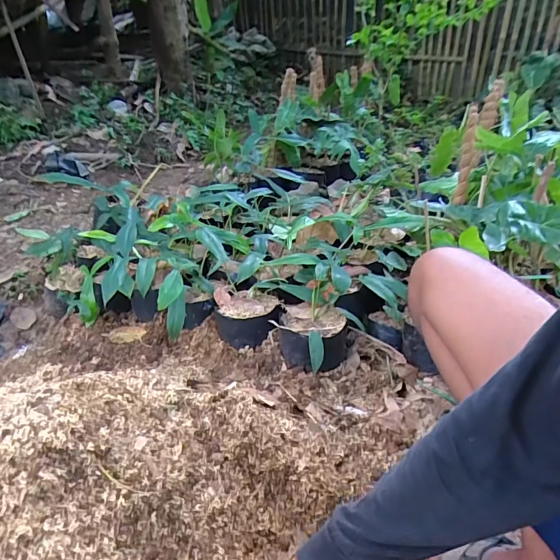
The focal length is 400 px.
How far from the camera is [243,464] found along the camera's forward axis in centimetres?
69.4

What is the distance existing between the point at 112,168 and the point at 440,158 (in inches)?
56.44

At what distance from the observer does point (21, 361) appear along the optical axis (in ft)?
3.392

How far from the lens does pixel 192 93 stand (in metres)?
2.350

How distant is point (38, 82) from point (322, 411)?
2.283 metres

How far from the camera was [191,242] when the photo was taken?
1.254m

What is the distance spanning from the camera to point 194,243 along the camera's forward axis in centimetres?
125.6

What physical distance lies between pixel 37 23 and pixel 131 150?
0.888 metres

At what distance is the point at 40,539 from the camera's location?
51.8cm

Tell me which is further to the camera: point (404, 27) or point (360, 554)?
point (404, 27)

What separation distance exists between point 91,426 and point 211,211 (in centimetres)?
95.1

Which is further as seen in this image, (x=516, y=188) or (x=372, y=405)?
(x=516, y=188)

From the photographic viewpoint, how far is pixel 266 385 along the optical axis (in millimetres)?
867

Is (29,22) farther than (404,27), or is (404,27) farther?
(29,22)

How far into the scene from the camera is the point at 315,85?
2.164 meters

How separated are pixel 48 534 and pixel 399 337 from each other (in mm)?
775

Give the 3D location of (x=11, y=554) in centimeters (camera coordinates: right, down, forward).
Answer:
(-33.3, 34.1, 50.1)

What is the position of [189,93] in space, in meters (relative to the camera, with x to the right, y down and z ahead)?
(-0.521, -1.078, 2.333)

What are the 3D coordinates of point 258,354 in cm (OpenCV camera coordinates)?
(-5.1, 17.5, 94.9)

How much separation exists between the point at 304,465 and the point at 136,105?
7.014ft

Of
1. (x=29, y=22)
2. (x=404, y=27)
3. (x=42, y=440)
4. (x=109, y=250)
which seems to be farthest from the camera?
(x=29, y=22)

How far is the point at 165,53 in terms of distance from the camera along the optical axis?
7.433ft

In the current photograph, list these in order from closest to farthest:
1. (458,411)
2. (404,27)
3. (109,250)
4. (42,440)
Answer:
(458,411), (42,440), (109,250), (404,27)
